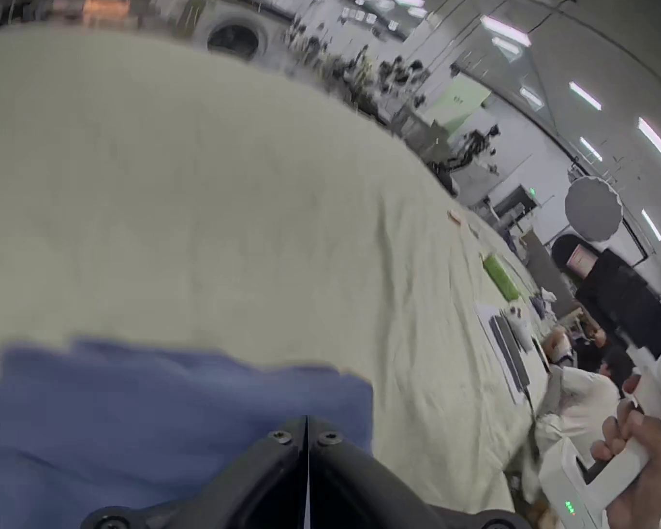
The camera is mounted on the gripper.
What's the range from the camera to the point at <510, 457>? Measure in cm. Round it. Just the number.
30

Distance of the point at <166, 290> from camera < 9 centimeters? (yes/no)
No.

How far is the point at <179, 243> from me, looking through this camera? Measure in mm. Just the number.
194

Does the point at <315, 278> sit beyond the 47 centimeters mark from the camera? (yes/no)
No.

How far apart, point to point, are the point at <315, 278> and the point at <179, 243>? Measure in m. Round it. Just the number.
0.13

